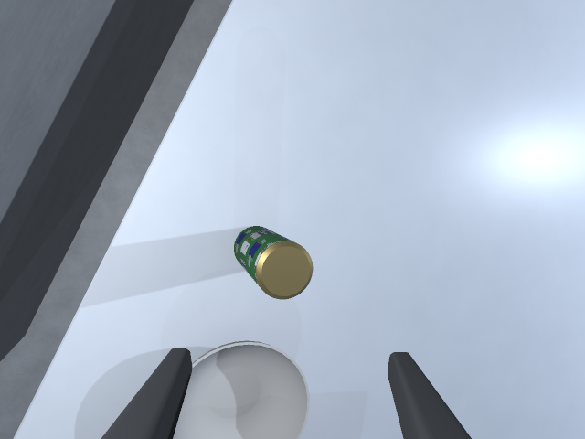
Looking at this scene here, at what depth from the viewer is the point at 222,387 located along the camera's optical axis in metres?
0.471

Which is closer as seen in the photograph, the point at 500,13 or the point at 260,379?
the point at 260,379

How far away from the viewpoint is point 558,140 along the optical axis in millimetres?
598

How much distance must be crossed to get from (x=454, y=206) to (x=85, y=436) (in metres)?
0.543

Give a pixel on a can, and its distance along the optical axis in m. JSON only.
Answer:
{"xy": [273, 262], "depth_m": 0.339}

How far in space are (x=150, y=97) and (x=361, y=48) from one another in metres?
0.710

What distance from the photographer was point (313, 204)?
0.488m

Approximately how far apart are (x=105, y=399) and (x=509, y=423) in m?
0.602

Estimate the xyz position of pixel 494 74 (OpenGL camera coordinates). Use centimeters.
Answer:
(28.8, 20.6, -55.2)

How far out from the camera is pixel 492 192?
22.43 inches

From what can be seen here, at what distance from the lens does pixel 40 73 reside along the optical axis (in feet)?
1.222

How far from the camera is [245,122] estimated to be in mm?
453

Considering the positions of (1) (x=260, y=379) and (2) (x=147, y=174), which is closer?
(2) (x=147, y=174)

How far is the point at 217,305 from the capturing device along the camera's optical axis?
463 millimetres

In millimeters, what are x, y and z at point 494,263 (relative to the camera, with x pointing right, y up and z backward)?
(303, -67, -583)

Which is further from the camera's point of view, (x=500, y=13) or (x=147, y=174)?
(x=500, y=13)

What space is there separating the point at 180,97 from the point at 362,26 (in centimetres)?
68.3

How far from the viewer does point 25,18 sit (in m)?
0.302

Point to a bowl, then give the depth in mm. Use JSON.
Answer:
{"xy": [244, 395], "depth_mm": 480}
